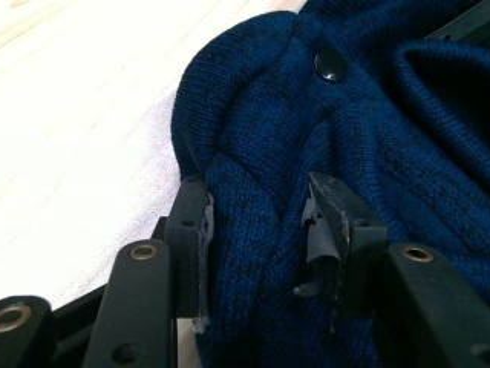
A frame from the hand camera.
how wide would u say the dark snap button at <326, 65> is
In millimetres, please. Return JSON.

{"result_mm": 12}

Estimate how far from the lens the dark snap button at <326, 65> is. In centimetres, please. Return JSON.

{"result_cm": 10.2}

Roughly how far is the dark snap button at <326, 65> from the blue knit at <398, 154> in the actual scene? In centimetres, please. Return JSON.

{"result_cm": 3.4}

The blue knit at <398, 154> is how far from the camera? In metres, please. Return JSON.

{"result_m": 0.094}

